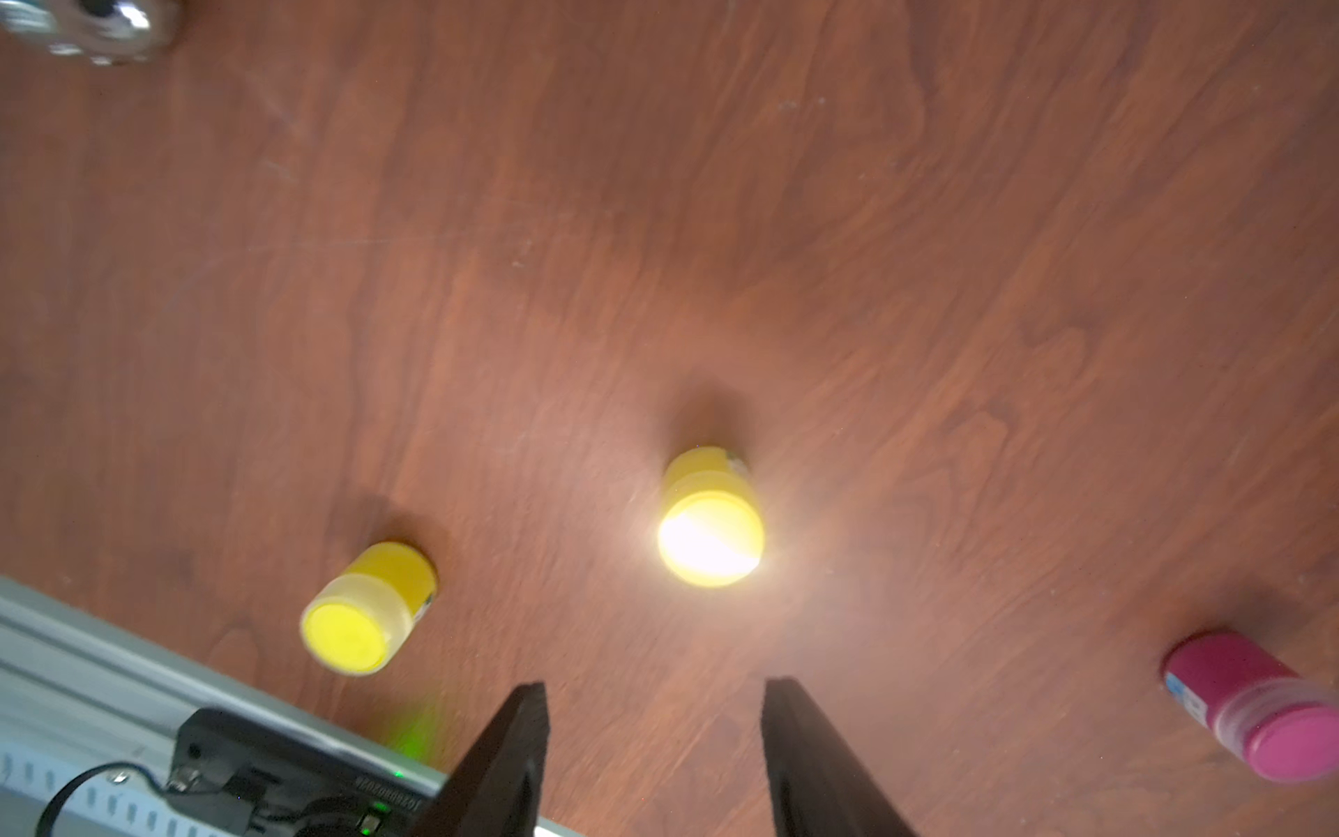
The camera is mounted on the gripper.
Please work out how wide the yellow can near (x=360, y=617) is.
3.3 cm, roughly.
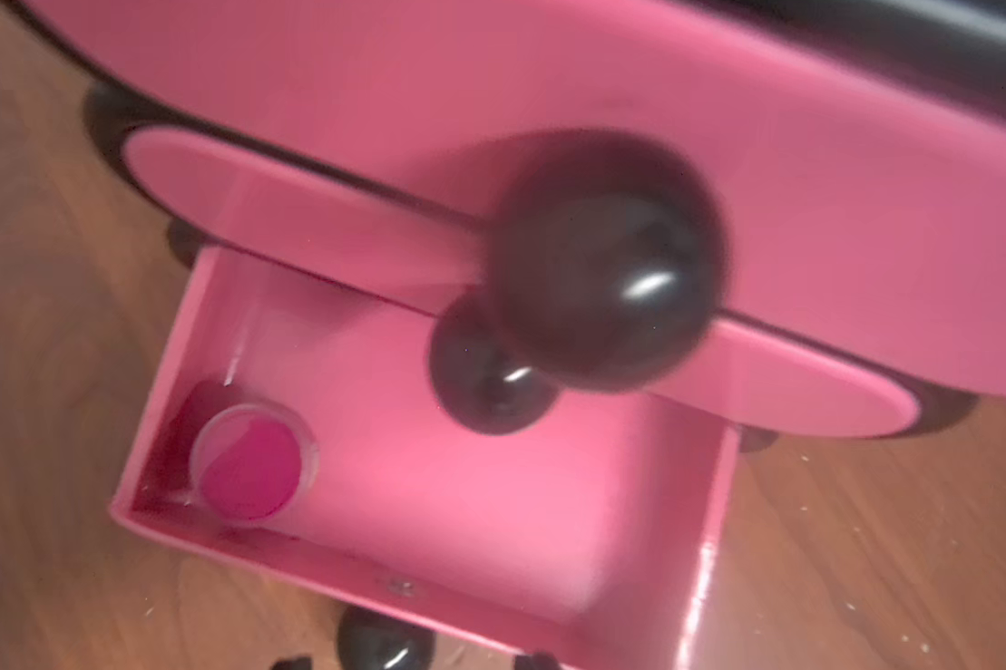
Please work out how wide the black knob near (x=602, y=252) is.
2.7 cm, roughly.
